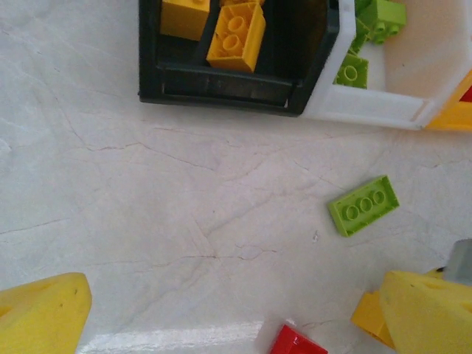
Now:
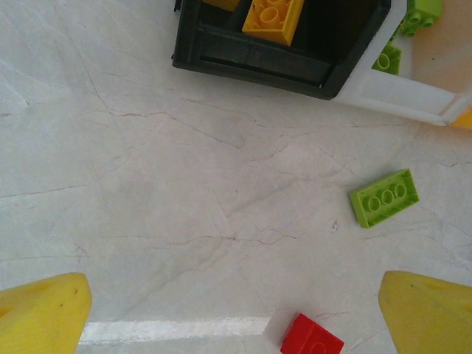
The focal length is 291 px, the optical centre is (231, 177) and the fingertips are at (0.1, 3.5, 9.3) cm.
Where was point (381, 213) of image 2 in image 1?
[360, 220]
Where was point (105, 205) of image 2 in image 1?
[88, 235]
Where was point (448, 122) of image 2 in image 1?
[422, 127]
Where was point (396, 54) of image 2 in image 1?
[363, 64]
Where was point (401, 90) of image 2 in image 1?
[367, 101]
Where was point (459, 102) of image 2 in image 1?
[429, 107]
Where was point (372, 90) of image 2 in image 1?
[337, 104]
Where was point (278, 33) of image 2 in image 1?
[239, 60]
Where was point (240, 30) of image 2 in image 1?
[204, 60]
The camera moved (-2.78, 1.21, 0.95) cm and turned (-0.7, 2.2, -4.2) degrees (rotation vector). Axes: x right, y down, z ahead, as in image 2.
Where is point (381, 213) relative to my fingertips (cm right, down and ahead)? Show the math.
Match in image 1: (360, 220)
Lens distortion: small
Without the rotation = (360, 220) rotated by (0.7, -2.2, 4.2) degrees = (343, 224)
Shift in x = 343 - 381 = -38 px
Pixels from centre = 343 - 231 = 112 px
Depth = (focal length × move right - pixels from centre × move ahead) / shift = (291 × (-2.78) - 112 × 0.95) / (-38) = (-808.98 - 106.4) / (-38) = -915.38 / (-38) = 24.1 cm
Right of the camera = (x - centre x) × depth / focal length = (381 - 231) × 24.1 / 291 = 12.4 cm
Down from the camera = (y - centre y) × depth / focal length = (213 - 177) × 24.1 / 291 = 3.0 cm
From the fingertips = (right, down, depth) - fingertips = (12.4, 3.0, 24.1) - (0.1, 3.5, 9.3) = (12.3, -0.5, 14.8) cm
Between the fingers? no
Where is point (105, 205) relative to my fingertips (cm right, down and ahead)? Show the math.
Match in image 1: (88, 235)
Lens distortion: small
Without the rotation = (88, 235) rotated by (0.7, -2.2, 4.2) degrees = (70, 221)
Shift in x = 70 - 105 = -35 px
Pixels from centre = 70 - 231 = -161 px
Depth = (focal length × move right - pixels from centre × move ahead) / shift = (291 × (-2.78) - (-161) × 0.95) / (-35) = (-808.98 - (-152.95)) / (-35) = -656.03 / (-35) = 18.7 cm
Right of the camera = (x - centre x) × depth / focal length = (105 - 231) × 18.7 / 291 = -8.1 cm
Down from the camera = (y - centre y) × depth / focal length = (205 - 177) × 18.7 / 291 = 1.8 cm
From the fingertips = (right, down, depth) - fingertips = (-8.1, 1.8, 18.7) - (0.1, 3.5, 9.3) = (-8.2, -1.7, 9.4) cm
Between the fingers? no
